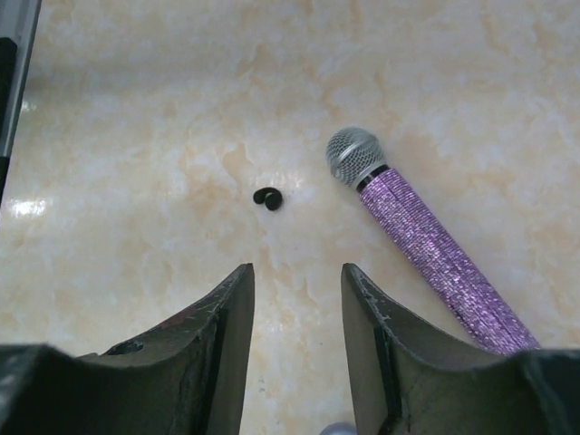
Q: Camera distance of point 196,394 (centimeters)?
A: 6.8 cm
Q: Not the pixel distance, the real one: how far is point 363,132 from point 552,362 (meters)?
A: 0.319 m
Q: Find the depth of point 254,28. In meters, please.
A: 0.443 m
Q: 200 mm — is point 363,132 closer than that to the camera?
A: no
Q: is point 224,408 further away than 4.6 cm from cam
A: yes
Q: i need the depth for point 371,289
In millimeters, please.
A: 115 mm
